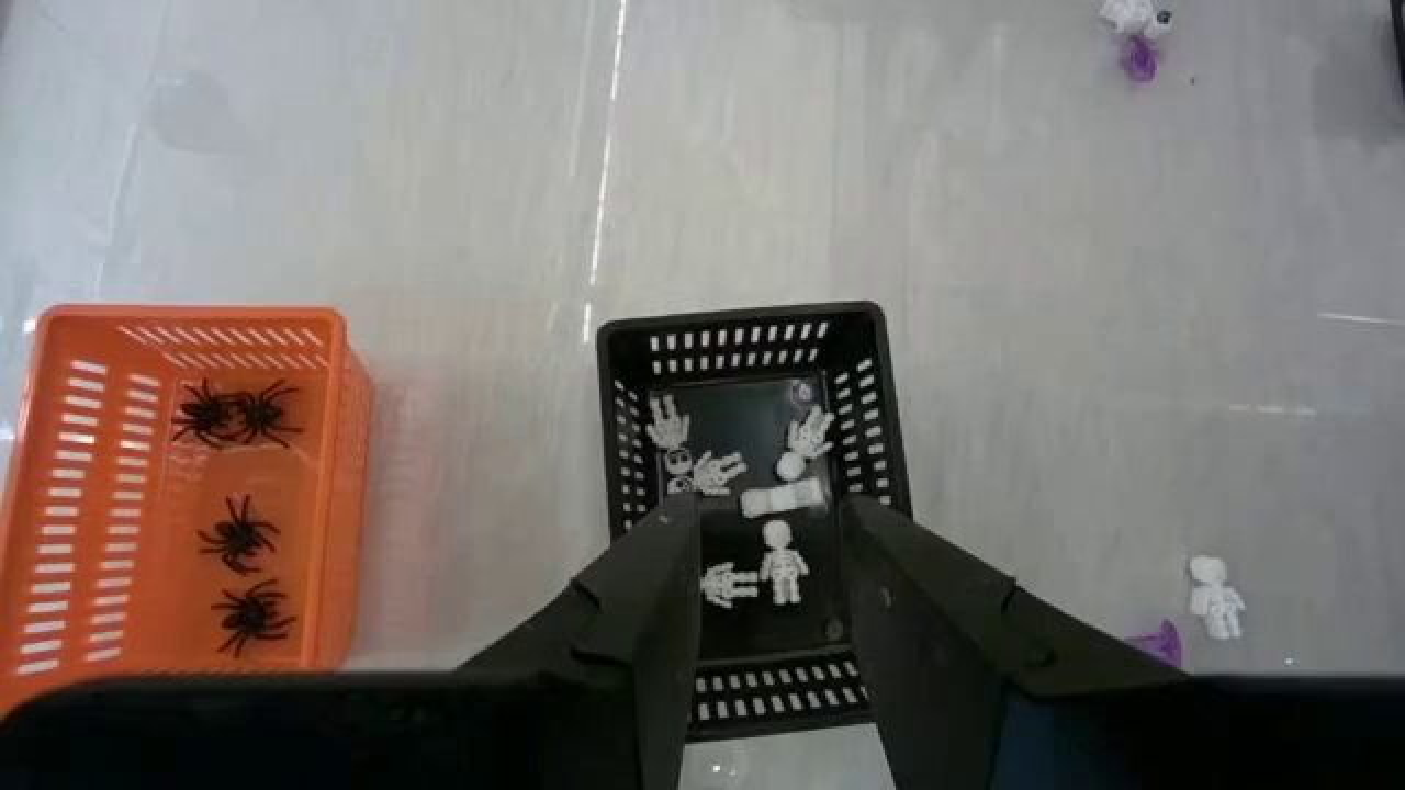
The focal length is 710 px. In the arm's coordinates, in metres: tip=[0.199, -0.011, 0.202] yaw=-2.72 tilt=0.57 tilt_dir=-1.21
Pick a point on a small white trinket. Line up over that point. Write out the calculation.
Small white trinket: pixel (782, 567)
Going straight down, the gripper lands at: (717, 547)
Offset right in the picture ≈ 0.027 m
Offset up in the picture ≈ -0.009 m
Picture right, in the arm's axes = (cos(yaw), sin(yaw)) = (cos(-2.72), sin(-2.72)) = (-0.912, -0.409)
Picture up, in the arm's axes = (-sin(yaw), cos(yaw)) = (0.409, -0.912)
Move = offset right × picture right + offset up × picture up = 0.027 × (-0.912, -0.409) + (-0.009) × (0.409, -0.912) = (-0.028, -0.003) m
New position = tip + move = (0.199, -0.011) + (-0.028, -0.003) = (0.171, -0.014) m
Length of the move = √((-0.028)² + (-0.003)²) = 0.028 m
Lined up before the move (within 0.02 m)? 0.028 ≥ 0.02, so no
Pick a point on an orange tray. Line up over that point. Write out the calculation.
Orange tray: pixel (119, 490)
Going straight down, the gripper lands at: (717, 547)
Offset right in the picture ≈ -0.245 m
Offset up in the picture ≈ 0.022 m
Picture right, in the arm's axes = (cos(yaw), sin(yaw)) = (cos(-2.72), sin(-2.72)) = (-0.912, -0.409)
Picture up, in the arm's axes = (-sin(yaw), cos(yaw)) = (0.409, -0.912)
Move = offset right × picture right + offset up × picture up = -0.245 × (-0.912, -0.409) + 0.022 × (0.409, -0.912) = (0.232, 0.080) m
New position = tip + move = (0.199, -0.011) + (0.232, 0.080) = (0.431, 0.069) m
Length of the move = √(0.232² + 0.080²) = 0.245 m
Lined up before the move (within 0.02 m)? 0.245 ≥ 0.02, so no
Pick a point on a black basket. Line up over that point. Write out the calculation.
Black basket: pixel (749, 365)
Going straight down, the gripper lands at: (717, 547)
Offset right in the picture ≈ 0.014 m
Offset up in the picture ≈ 0.078 m
Picture right, in the arm's axes = (cos(yaw), sin(yaw)) = (cos(-2.72), sin(-2.72)) = (-0.912, -0.409)
Picture up, in the arm's axes = (-sin(yaw), cos(yaw)) = (0.409, -0.912)
Move = offset right × picture right + offset up × picture up = 0.014 × (-0.912, -0.409) + 0.078 × (0.409, -0.912) = (0.019, -0.077) m
New position = tip + move = (0.199, -0.011) + (0.019, -0.077) = (0.218, -0.088) m
Length of the move = √(0.019² + (-0.077)²) = 0.079 m
Lined up before the move (within 0.02 m)? 0.079 ≥ 0.02, so no
